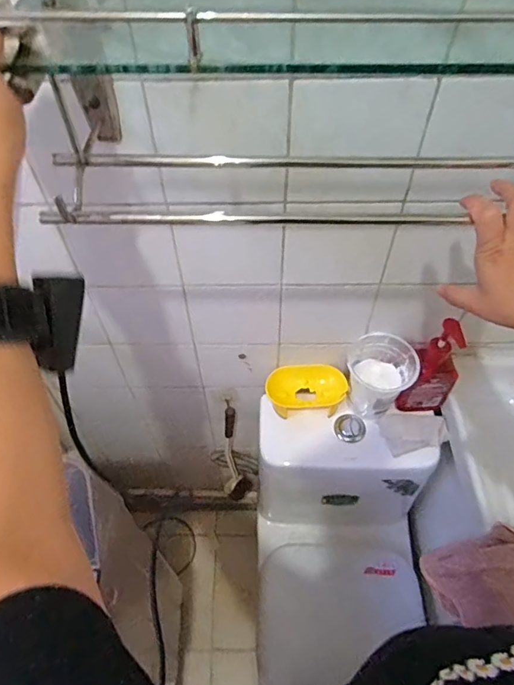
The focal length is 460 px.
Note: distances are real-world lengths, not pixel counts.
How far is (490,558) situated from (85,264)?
0.749 m

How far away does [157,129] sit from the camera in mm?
521

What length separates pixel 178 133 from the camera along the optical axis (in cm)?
52.9

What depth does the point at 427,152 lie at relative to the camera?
0.631 meters

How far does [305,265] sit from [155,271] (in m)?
0.230

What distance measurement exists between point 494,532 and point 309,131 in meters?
0.626

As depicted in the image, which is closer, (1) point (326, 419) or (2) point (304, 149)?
(2) point (304, 149)

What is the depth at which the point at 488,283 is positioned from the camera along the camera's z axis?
0.437 meters

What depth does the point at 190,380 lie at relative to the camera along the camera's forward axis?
971 mm

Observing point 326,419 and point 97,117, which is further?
point 326,419

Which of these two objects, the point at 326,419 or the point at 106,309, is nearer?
the point at 106,309

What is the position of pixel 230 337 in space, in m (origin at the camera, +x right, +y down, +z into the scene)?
(-0.048, -0.009, 0.848)

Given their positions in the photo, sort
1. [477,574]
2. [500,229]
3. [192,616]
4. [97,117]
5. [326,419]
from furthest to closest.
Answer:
[192,616] → [326,419] → [477,574] → [97,117] → [500,229]

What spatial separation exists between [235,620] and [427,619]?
0.655 meters

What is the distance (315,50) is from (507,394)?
0.724 meters

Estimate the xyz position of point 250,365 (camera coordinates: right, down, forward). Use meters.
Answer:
(-0.013, 0.046, 0.910)

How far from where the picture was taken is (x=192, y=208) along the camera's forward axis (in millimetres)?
608

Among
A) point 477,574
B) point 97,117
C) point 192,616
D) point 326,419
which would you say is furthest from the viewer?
point 192,616

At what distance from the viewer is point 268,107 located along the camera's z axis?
1.663 ft

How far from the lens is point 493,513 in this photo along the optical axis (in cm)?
76.0

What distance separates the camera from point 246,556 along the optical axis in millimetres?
1500

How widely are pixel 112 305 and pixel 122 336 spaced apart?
0.293 ft

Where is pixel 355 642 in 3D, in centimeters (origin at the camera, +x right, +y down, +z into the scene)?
(21.1, 64.7, 99.6)
